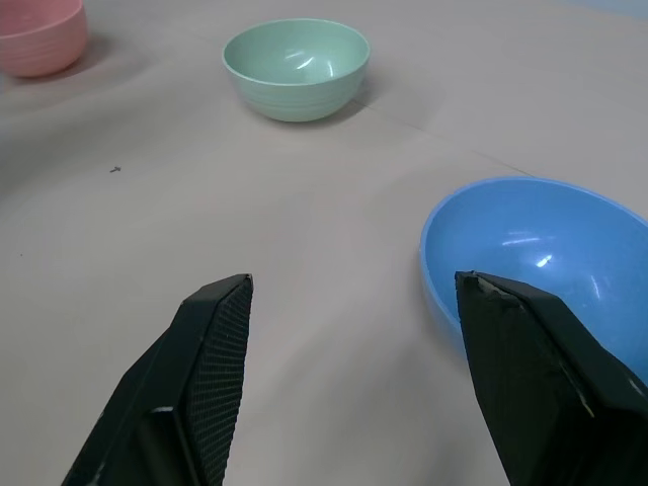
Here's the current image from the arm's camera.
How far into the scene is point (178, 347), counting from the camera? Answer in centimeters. Point (178, 347) sits about 6.6 centimeters away.
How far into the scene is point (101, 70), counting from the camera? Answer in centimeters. Point (101, 70) sits about 43.3 centimeters away.
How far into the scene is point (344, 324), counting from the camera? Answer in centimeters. Point (344, 324) sits about 23.8 centimeters away.
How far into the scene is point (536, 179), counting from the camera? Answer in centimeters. Point (536, 179) sits about 23.5 centimeters away.
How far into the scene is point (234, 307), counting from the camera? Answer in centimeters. Point (234, 307) sits about 8.7 centimeters away.
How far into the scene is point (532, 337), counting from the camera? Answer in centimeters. Point (532, 337) sits about 6.8 centimeters away.
